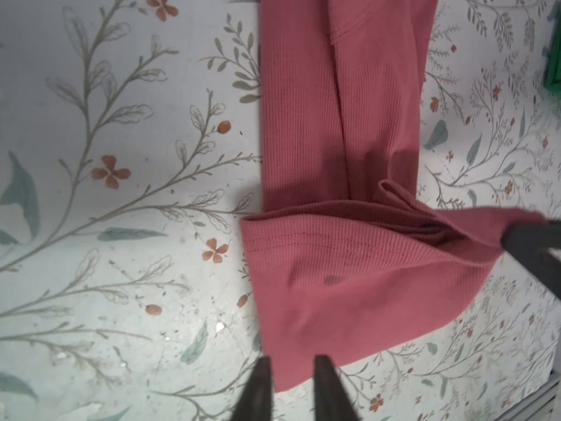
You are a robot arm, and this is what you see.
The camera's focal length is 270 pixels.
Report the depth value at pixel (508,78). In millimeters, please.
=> From where the picture was taken, pixel (508,78) is about 267 millimeters away.
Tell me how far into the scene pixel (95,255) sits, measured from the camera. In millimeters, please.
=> From where the picture was taken, pixel (95,255) is about 135 millimeters away.
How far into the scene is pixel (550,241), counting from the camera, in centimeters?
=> Pixel (550,241) is at a depth of 12.9 centimeters.
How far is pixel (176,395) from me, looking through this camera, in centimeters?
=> The estimated depth of pixel (176,395) from the camera is 16.3 centimeters.
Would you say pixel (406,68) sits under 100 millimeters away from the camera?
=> No
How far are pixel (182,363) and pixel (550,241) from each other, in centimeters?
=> The distance from pixel (182,363) to pixel (550,241) is 20.7 centimeters.
